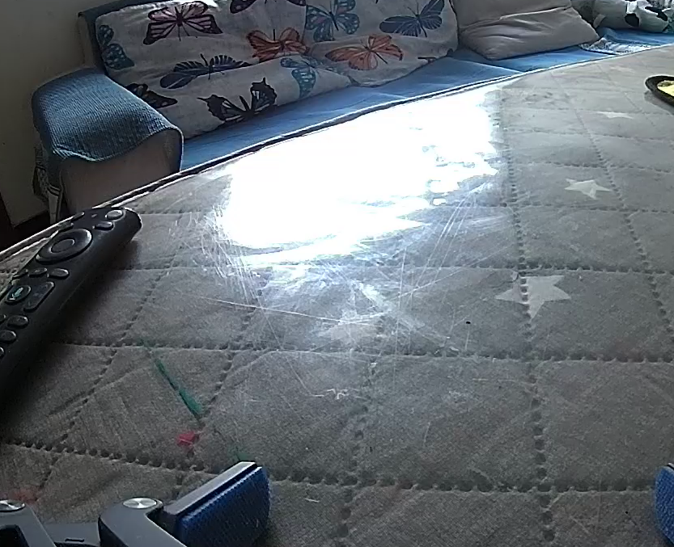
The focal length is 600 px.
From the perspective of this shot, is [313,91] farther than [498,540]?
Yes

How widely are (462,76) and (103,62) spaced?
99.7 centimetres

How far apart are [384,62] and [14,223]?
3.933 ft

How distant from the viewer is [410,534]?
0.141m

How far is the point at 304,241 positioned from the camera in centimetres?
27.2

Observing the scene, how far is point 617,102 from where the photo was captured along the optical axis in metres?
0.406

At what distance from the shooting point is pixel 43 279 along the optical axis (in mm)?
243

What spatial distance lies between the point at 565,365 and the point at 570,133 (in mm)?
219

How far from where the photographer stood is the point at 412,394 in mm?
182

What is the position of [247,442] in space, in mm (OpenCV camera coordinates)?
(-28, 50, 175)

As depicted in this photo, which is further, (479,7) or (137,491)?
(479,7)

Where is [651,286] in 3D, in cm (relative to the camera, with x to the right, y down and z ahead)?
(12.2, 0.4, 21.2)

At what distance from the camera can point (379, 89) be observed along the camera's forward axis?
159.6 centimetres

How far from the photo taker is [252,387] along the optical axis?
0.196 m

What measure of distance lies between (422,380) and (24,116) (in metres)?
1.738

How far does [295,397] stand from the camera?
189mm

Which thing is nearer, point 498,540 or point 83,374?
point 498,540
